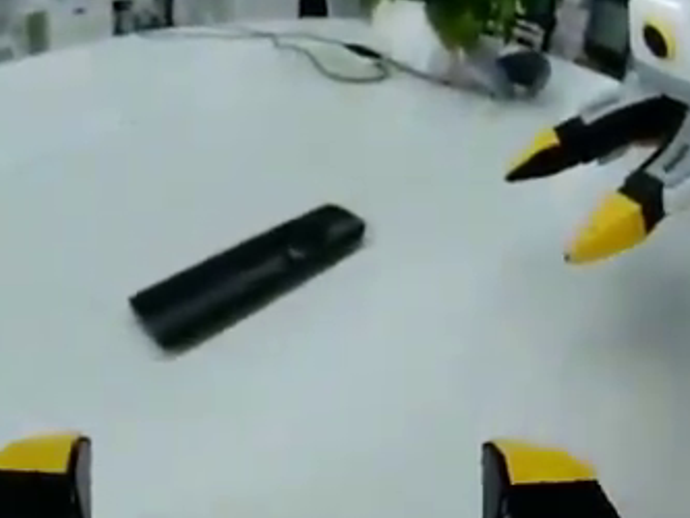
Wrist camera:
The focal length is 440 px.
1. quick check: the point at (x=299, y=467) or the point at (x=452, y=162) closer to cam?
point at (x=299, y=467)
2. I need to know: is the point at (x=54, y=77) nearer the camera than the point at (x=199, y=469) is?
no
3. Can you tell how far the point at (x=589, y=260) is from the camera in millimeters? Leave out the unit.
214
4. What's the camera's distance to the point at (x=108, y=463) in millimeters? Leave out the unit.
141
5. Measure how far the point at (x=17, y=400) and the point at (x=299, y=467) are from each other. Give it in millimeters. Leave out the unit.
128
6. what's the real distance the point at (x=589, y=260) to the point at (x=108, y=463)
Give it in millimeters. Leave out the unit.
249
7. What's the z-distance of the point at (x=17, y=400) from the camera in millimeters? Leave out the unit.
149
